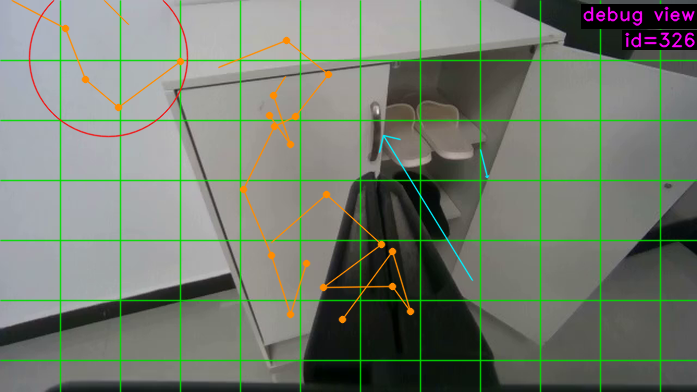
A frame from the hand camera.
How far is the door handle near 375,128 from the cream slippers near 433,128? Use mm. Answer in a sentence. The segment joining the door handle near 375,128 and the cream slippers near 433,128 has a length of 211 mm.
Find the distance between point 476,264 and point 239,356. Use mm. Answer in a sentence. The distance of point 476,264 from point 239,356 is about 612 mm.
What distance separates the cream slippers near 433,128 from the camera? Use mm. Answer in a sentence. In this image, the depth of the cream slippers near 433,128 is roughly 623 mm.
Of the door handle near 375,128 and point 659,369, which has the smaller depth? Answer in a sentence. Between the door handle near 375,128 and point 659,369, the one that comes first in depth is the door handle near 375,128.
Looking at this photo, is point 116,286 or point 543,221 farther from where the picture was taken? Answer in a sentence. Looking at point 116,286 and point 543,221, the one further back is point 116,286.
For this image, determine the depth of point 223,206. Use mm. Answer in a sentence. Point 223,206 appears at a camera distance of 455 mm.
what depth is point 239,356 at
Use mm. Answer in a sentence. The range from the camera to point 239,356 is 882 mm.
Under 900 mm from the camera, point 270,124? yes
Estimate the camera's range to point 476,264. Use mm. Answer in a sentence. The range from the camera to point 476,264 is 770 mm.
